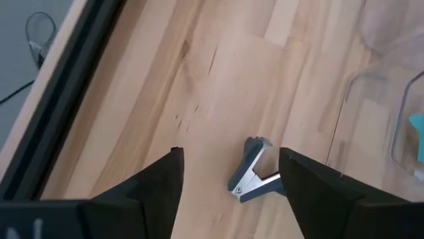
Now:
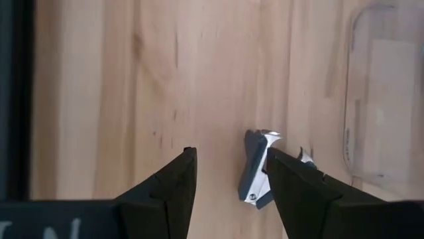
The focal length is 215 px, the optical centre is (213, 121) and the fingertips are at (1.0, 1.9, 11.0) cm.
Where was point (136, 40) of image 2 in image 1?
[185, 45]
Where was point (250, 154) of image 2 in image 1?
[245, 156]
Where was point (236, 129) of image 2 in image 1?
[240, 135]
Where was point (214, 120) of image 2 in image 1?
[226, 122]
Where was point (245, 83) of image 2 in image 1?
[257, 101]
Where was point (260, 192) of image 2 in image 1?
[246, 188]
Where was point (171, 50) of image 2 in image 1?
[209, 59]
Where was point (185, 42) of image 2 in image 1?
[221, 57]
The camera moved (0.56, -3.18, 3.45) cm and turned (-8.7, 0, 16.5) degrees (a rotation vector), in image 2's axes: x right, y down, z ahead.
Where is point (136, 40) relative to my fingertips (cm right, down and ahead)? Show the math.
Same point in image 1: (185, 45)
Lens distortion: small
Corrected for the turn = (185, 45) rotated by (8.7, 0, -16.5) degrees = (157, 19)
Shift in x = 157 - 136 = 21 px
Pixels from centre = 157 - 213 = -56 px
Depth = (focal length × move right - pixels from centre × move ahead) / shift = (215 × 0.56 - (-56) × 3.45) / 21 = (120.4 - (-193.2)) / 21 = 313.6 / 21 = 14.9 cm
Right of the camera = (x - centre x) × depth / focal length = (136 - 213) × 14.9 / 215 = -5.3 cm
Down from the camera = (y - centre y) × depth / focal length = (40 - 121) × 14.9 / 215 = -5.6 cm
Offset = (right, down, depth) - fingertips = (-5.3, -5.6, 14.9) - (1.0, 1.9, 11.0) = (-6.3, -7.5, 3.9) cm
If I closed now, would that point be between the fingertips? no
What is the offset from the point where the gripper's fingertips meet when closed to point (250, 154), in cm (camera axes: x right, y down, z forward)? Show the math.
Same point in image 1: (245, 156)
Lens distortion: small
Corrected for the turn = (245, 156) rotated by (8.7, 0, -16.5) degrees = (249, 113)
Shift in y = 113 - 154 = -41 px
Pixels from centre = 113 - 121 = -8 px
Depth = (focal length × move down - pixels from centre × move ahead) / shift = (215 × (-3.18) - (-8) × 3.45) / (-41) = (-683.7 - (-27.6)) / (-41) = -656.1 / (-41) = 16.0 cm
Right of the camera = (x - centre x) × depth / focal length = (250 - 213) × 16.0 / 215 = 2.8 cm
Down from the camera = (y - centre y) × depth / focal length = (154 - 121) × 16.0 / 215 = 2.5 cm
Offset = (right, down, depth) - fingertips = (2.8, 2.5, 16.0) - (1.0, 1.9, 11.0) = (1.8, 0.6, 5.0) cm
If I closed now, would that point be between the fingertips? no
